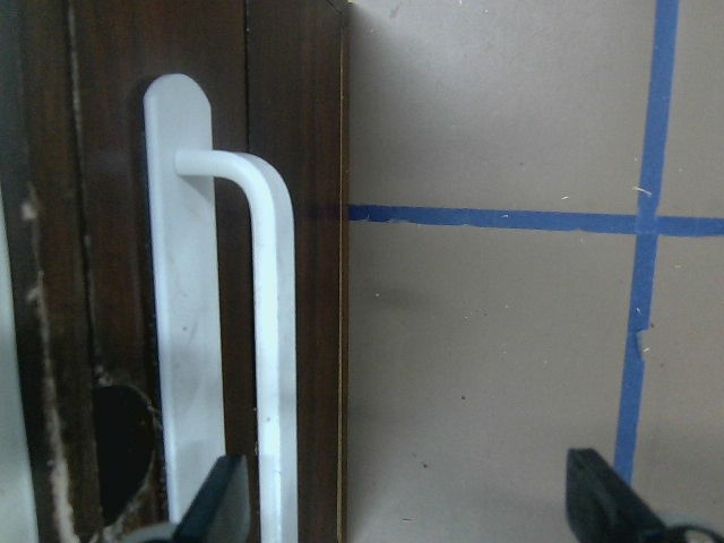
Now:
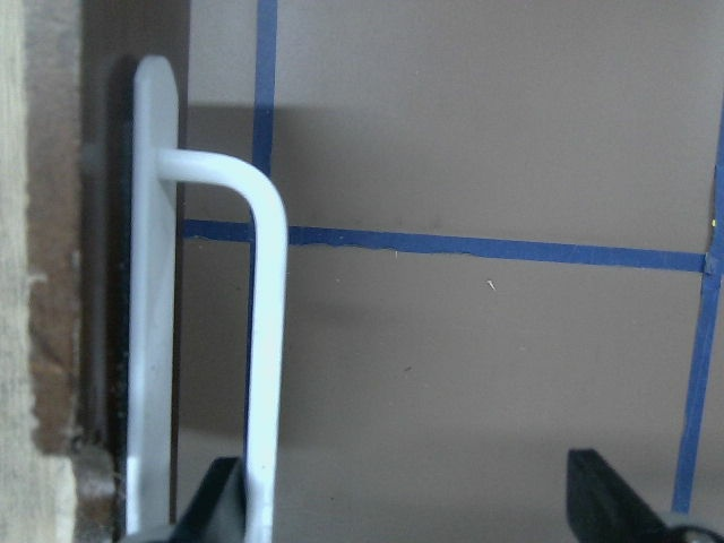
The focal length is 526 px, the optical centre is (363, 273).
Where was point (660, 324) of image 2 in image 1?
out of view
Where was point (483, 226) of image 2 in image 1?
out of view
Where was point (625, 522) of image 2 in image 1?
on the gripper
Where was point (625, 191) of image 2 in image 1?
out of view
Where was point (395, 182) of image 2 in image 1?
out of view
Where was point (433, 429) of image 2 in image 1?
out of view
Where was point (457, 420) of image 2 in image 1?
out of view
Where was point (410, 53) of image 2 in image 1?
out of view
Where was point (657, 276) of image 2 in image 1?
out of view
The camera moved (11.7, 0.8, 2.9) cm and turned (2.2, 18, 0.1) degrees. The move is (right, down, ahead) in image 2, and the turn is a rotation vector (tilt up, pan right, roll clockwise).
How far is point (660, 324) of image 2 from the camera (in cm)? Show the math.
Same point in image 1: out of view, so can't triangulate
Depth ≈ 27.1 cm
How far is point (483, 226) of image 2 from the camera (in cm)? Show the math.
Same point in image 1: out of view, so can't triangulate
Depth ≈ 26.5 cm
